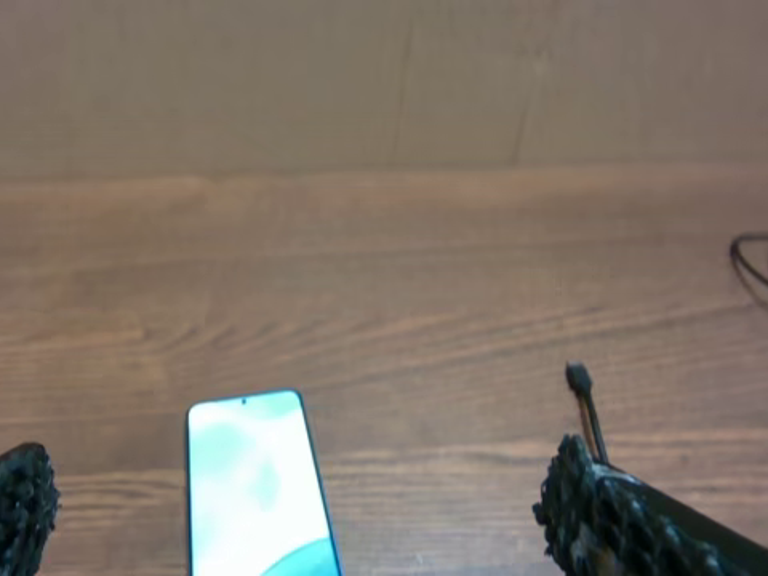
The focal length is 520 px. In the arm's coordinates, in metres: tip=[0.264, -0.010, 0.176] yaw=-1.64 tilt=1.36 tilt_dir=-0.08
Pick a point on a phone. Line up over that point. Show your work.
Phone: pixel (260, 511)
Spot straight below the gripper: below the image
Gap right in the image: about -0.020 m
Gap up in the image: about 0.093 m
Image right, in the arm's axes = (cos(yaw), sin(yaw)) = (cos(-1.64), sin(-1.64)) = (-0.069, -0.998)
Image up, in the arm's axes = (-sin(yaw), cos(yaw)) = (0.998, -0.069)
Move = gap right * image right + gap up * image up = -0.020 * (-0.069, -0.998) + 0.093 * (0.998, -0.069) = (0.094, 0.014) m
Target = tip + move = (0.264, -0.010) + (0.094, 0.014) = (0.358, 0.004) m
Length of the move = sqrt(0.094^2 + 0.014^2) = 0.095 m
Lined up before moving (within 0.02 m)? 0.095 >= 0.02, so no
